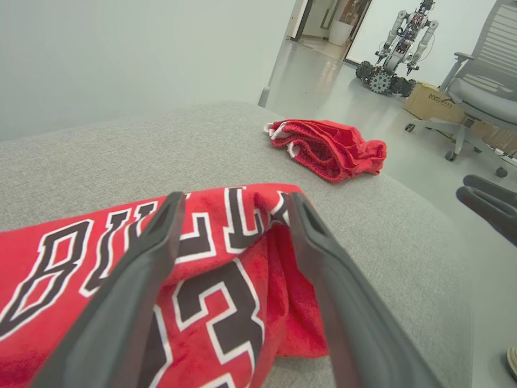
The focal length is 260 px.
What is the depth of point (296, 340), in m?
0.160
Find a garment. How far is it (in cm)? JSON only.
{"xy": [325, 144], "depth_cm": 34.7}
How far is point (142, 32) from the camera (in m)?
0.599
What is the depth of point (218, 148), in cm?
37.5
